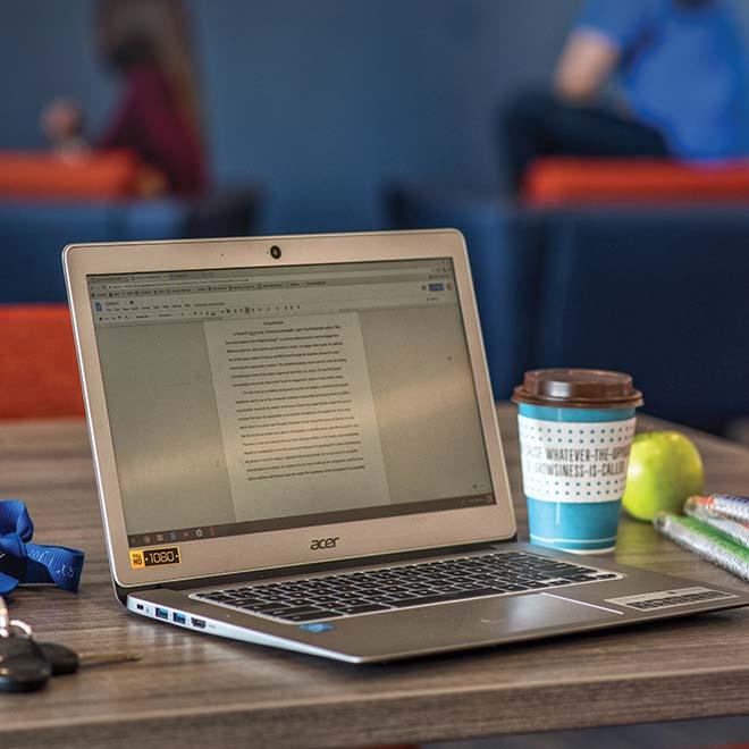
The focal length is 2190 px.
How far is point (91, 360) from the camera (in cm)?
140.5
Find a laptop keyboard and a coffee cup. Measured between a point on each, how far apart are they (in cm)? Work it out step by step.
Laptop keyboard: pixel (402, 586), depth ≈ 136.3 cm
Coffee cup: pixel (574, 455), depth ≈ 148.9 cm
Offset across the image ≈ 14.1 cm
Depth offset = 148.9 - 136.3 = 12.6 cm
Straight-line distance = sqrt(offset across the image^2 + depth offset^2) = sqrt(14.1^2 + 12.6^2) = 18.9 cm
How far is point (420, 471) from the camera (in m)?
1.49
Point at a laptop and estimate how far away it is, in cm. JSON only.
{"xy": [319, 452], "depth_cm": 145.5}
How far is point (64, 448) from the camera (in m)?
1.81
